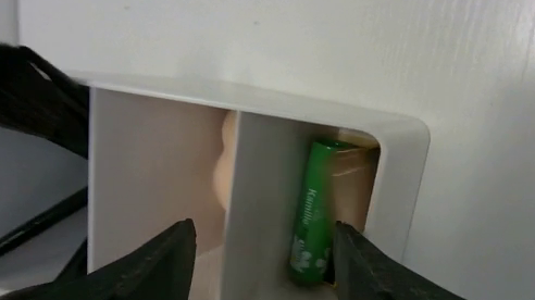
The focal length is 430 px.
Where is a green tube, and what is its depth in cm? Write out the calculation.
Location: (313, 230)
Edges: (302, 285), (332, 140)
Size in the image = sqrt((332 - 302)^2 + (285 - 140)^2) = 148 px
Actual size ≈ 7.1 cm
Distance = focal length * actual size / size in the image = 430 * 7.1 / 148 = 20.6 cm
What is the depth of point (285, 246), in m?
0.20
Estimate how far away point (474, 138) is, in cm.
19.2
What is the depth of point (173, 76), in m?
0.28
